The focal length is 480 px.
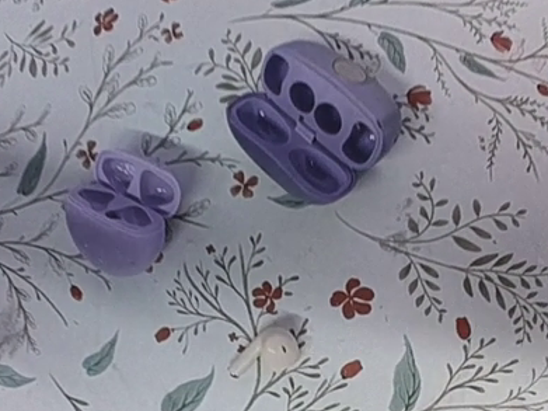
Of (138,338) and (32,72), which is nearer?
(138,338)

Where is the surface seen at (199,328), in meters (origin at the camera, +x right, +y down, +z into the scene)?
(-0.032, 0.053, 0.201)

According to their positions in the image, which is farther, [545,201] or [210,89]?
[210,89]

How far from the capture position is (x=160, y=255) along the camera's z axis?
0.690ft

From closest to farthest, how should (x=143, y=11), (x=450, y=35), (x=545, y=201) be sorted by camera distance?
(x=545, y=201)
(x=450, y=35)
(x=143, y=11)

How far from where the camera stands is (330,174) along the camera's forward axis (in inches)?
7.52

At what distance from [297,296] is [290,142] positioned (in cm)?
6.4

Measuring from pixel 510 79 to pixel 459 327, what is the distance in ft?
0.378

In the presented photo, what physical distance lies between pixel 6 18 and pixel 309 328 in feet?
0.871

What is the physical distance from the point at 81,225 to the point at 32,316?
6.8 centimetres

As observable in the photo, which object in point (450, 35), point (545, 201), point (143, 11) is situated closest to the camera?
point (545, 201)

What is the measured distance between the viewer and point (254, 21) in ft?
0.744

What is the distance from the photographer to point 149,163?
0.196 metres

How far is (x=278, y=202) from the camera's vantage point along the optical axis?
20.6 centimetres

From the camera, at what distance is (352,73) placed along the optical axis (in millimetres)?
183

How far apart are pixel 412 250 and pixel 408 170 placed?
3.4cm

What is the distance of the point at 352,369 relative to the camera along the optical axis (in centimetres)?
18.6

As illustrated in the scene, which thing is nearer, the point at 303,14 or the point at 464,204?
the point at 464,204

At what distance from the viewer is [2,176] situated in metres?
0.236

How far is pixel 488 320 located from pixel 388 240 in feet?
0.179

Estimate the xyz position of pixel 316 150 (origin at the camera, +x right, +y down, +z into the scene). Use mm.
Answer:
(17, -22, 194)

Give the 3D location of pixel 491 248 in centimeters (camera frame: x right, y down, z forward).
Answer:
(9.1, 1.8, 18.6)

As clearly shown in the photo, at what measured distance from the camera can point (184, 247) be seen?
0.209m
